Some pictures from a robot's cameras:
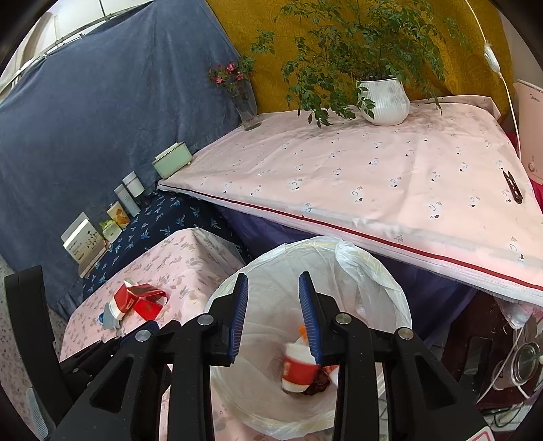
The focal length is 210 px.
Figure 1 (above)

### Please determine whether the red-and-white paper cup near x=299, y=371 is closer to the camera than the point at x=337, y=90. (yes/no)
Yes.

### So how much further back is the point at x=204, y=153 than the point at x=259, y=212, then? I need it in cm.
About 57.4 cm further away.

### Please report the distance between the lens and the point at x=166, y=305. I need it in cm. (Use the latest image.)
Approximately 33.6 cm.

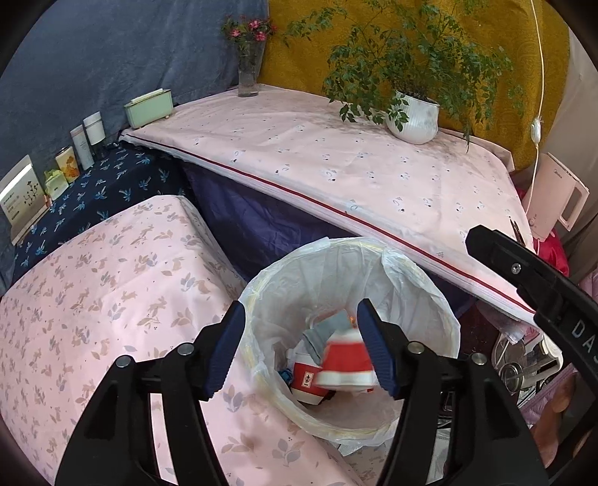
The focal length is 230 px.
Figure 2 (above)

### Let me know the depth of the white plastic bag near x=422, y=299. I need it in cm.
That's 27.4 cm.

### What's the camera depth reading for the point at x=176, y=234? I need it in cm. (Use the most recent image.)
Looks like 33.0 cm.

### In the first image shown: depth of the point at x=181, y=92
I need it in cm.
That's 90.2 cm.

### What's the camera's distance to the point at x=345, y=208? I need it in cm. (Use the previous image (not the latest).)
Roughly 29.5 cm from the viewpoint.

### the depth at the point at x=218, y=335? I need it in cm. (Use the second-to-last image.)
I'd say 7.5 cm.

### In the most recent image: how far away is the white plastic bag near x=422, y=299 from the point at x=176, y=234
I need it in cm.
Straight line: 37.8 cm.

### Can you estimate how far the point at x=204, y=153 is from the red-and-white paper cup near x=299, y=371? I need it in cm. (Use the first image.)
My estimate is 100.9 cm.

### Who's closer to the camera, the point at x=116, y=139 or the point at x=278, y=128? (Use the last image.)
Looks like the point at x=278, y=128.

